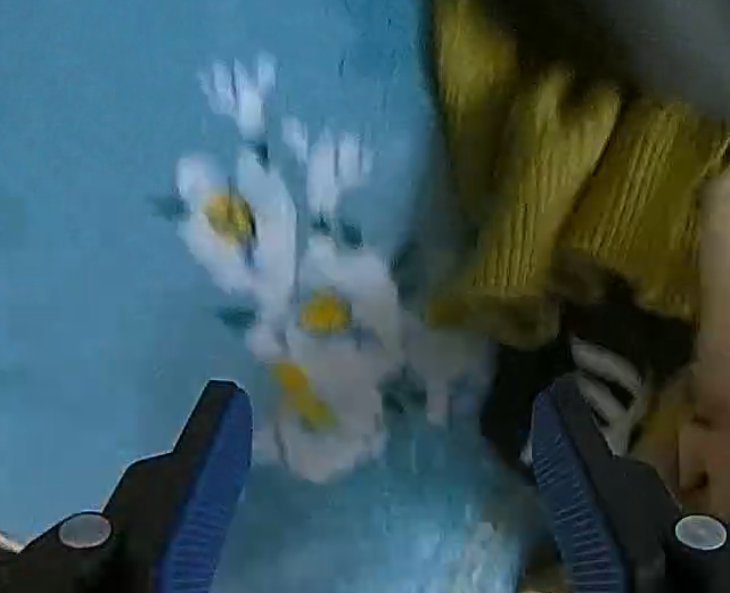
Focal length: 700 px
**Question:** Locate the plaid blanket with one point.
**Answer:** I don't see any plaid blanket in this image.

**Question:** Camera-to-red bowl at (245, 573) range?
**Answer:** The camera can't see the red bowl from here.

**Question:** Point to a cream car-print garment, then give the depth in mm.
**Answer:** This photo doesn't show any cream car-print garment.

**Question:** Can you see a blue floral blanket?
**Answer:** yes

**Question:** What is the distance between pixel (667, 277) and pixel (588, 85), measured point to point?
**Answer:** approx 104 mm

